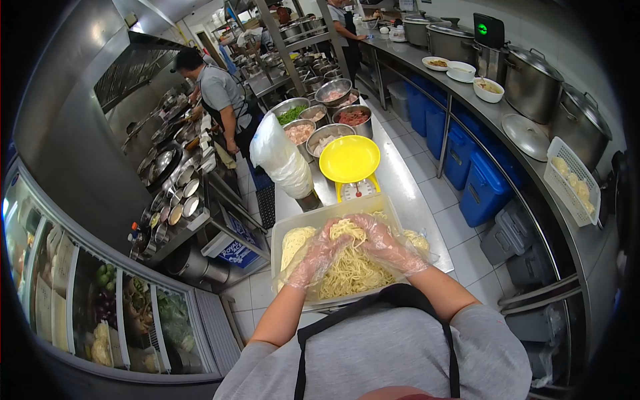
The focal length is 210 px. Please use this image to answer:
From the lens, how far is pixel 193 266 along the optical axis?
1.153 meters

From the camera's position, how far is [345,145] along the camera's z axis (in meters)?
0.526

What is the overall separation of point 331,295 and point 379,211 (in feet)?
0.916

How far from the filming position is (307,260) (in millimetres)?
403

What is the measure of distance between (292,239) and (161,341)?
968 millimetres

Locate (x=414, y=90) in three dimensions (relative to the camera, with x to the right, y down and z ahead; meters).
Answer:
(0.776, -0.921, 1.370)

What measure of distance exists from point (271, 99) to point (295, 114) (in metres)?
1.195

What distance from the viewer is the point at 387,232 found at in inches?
15.63

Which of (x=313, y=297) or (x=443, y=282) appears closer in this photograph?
(x=443, y=282)

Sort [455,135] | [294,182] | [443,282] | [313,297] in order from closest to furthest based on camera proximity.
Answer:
[443,282], [313,297], [294,182], [455,135]

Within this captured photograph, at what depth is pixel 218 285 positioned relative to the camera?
1.555 metres

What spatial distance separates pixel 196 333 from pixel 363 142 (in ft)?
4.441

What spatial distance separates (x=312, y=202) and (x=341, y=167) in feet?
0.592

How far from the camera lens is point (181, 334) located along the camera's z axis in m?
0.804

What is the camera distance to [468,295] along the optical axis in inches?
10.94

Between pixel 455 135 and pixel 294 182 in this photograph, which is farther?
pixel 455 135

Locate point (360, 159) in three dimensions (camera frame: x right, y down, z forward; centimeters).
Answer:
(10.6, -11.3, 51.6)

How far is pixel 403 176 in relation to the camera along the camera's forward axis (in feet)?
2.420

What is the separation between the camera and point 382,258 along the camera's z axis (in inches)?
15.24

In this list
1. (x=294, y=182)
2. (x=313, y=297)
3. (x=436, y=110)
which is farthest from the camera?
(x=436, y=110)

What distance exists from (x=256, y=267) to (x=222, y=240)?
505 millimetres

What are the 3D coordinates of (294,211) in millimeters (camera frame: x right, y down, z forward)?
(-87, 28, 696)

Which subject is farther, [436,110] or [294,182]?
[436,110]
